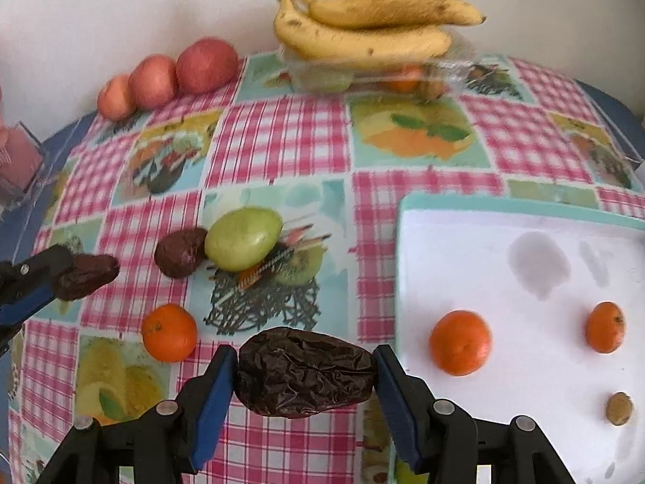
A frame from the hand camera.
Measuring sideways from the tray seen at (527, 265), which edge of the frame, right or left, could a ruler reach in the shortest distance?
right
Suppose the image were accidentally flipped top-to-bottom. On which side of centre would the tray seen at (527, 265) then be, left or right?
right
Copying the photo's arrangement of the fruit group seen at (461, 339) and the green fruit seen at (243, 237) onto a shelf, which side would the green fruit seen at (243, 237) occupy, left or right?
left
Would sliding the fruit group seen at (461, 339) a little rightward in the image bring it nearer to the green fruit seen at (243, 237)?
no
